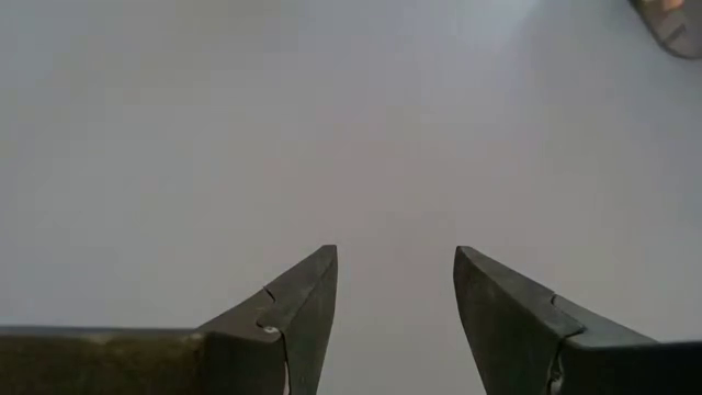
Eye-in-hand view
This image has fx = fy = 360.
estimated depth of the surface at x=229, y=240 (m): 0.221
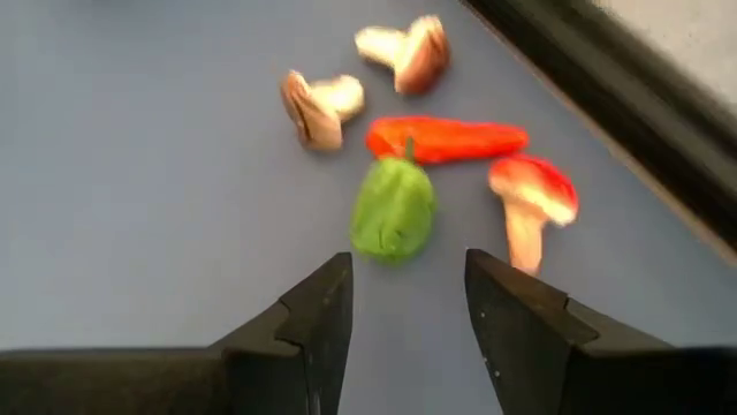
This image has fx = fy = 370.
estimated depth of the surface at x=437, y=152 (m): 0.132
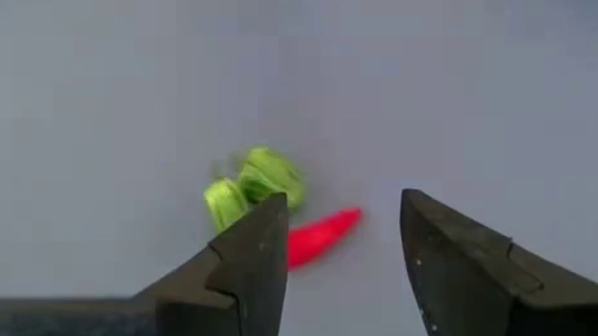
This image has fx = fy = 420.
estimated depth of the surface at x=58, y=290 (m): 0.212
